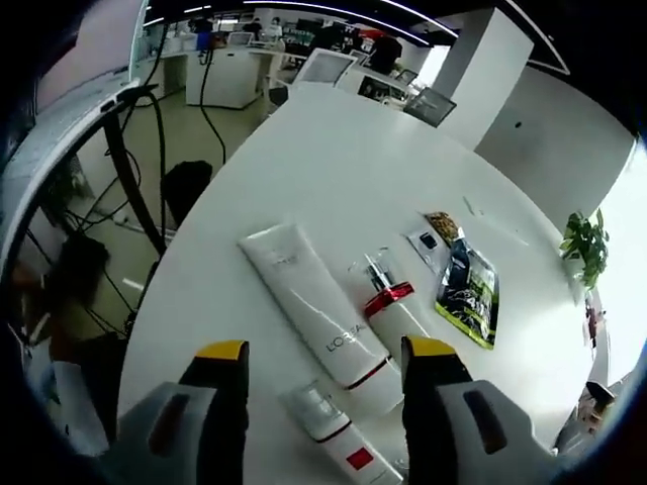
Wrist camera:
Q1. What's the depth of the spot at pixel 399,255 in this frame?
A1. Roughly 23.7 cm.

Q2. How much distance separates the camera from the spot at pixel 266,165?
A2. That's 27.0 cm.

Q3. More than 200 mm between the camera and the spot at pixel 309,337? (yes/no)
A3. no

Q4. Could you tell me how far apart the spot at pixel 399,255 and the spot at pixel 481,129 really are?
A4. That's roughly 298.3 cm.

